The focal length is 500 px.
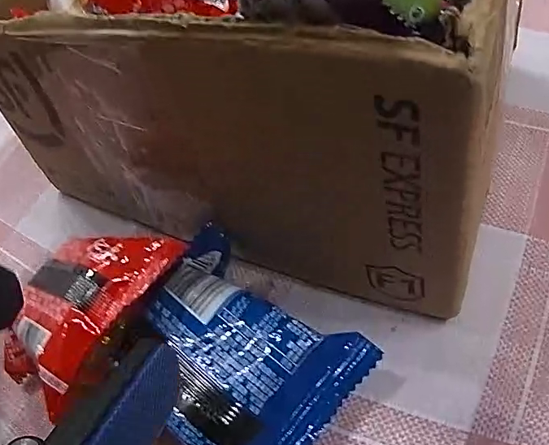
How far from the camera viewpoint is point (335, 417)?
156 mm

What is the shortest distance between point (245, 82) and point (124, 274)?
80 millimetres

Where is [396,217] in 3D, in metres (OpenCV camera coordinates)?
(0.032, -0.001, 0.128)

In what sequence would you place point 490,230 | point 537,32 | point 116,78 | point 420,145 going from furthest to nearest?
point 537,32, point 490,230, point 116,78, point 420,145

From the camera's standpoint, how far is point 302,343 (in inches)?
5.86

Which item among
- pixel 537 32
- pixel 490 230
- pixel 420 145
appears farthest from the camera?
pixel 537 32

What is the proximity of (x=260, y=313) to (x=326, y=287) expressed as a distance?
37mm

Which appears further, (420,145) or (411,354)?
(411,354)

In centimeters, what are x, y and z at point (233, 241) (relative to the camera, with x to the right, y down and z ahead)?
(-1.6, 0.7, 19.1)

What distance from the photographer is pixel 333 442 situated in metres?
0.15

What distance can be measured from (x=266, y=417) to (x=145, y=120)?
96 mm

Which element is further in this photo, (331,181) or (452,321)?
(452,321)

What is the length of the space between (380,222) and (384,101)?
0.04 meters

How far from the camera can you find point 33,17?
0.483 feet

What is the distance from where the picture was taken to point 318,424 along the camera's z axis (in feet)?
0.47

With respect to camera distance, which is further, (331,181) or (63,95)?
(63,95)

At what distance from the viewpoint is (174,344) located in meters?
0.16

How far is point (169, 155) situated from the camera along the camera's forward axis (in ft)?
0.53

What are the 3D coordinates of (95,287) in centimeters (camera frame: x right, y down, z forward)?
(-6.0, 2.1, 15.7)

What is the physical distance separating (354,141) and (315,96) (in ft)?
0.05

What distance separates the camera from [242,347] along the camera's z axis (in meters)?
0.15

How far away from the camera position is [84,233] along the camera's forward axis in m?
0.24

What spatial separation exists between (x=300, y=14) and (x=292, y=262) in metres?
0.10
